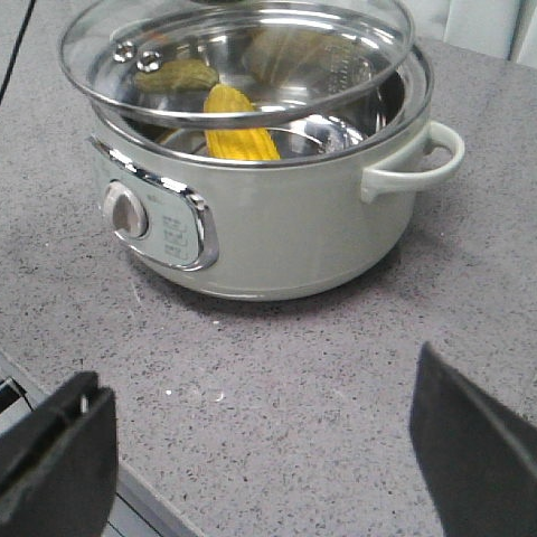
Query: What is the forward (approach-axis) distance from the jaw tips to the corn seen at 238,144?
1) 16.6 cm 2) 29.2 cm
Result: 2
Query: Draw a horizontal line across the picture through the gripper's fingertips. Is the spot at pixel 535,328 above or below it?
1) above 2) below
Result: 1
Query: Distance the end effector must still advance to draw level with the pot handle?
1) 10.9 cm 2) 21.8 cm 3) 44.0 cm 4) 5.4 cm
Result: 2
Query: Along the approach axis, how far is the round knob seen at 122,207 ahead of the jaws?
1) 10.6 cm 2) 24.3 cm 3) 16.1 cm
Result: 2
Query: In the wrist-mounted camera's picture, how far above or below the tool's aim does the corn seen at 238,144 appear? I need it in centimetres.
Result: 0.8 cm up
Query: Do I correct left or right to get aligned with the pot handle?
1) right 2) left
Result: 1
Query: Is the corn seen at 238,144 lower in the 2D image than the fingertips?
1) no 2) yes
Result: 1
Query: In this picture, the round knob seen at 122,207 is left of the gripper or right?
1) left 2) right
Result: 1
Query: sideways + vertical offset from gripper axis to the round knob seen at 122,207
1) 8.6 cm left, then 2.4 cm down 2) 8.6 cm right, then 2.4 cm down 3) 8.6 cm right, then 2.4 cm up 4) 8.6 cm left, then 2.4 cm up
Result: 1
